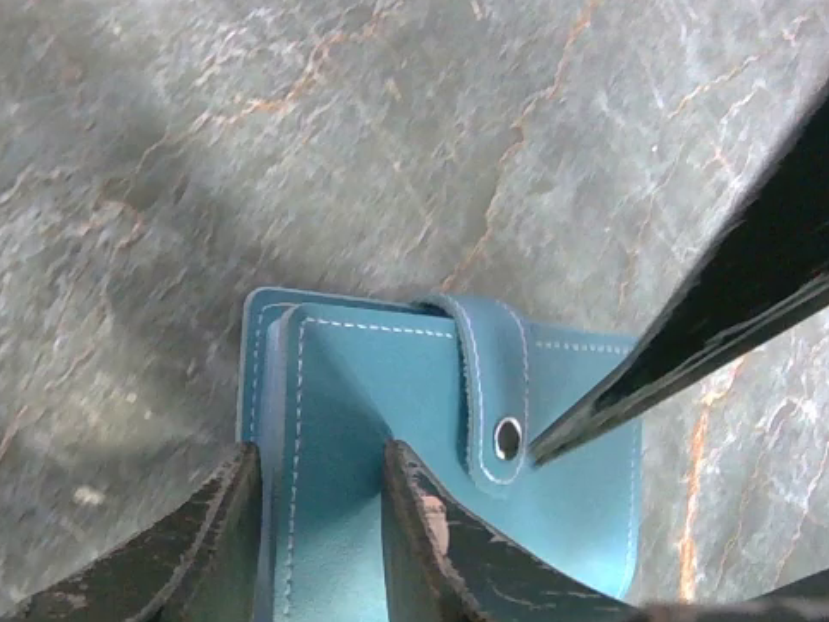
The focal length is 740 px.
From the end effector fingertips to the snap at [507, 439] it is 1.7 inches.
